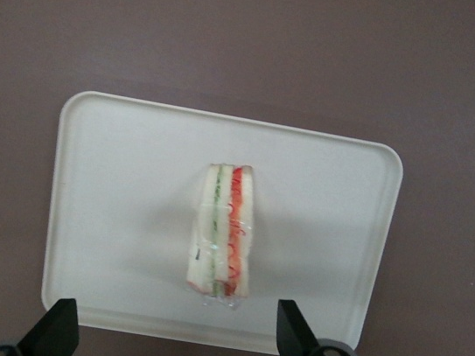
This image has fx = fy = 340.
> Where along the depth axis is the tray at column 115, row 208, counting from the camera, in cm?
Depth: 38.1 cm.
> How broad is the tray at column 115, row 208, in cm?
Maybe 26.6 cm.
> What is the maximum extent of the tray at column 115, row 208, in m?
It comes to about 0.383 m.
